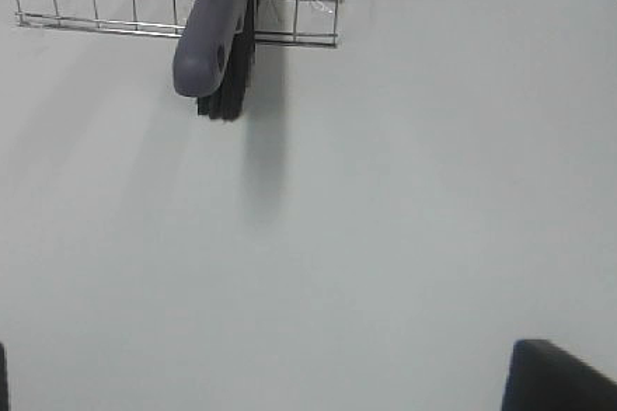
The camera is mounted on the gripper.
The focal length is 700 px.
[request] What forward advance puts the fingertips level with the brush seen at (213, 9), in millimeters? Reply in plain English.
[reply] Along where the gripper points, the separation between its tips and the brush seen at (213, 9) is 363 mm.
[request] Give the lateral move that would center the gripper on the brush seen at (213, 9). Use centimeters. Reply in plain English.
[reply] Taken left-right from the claw, the brush seen at (213, 9) is located 1.9 cm to the left.
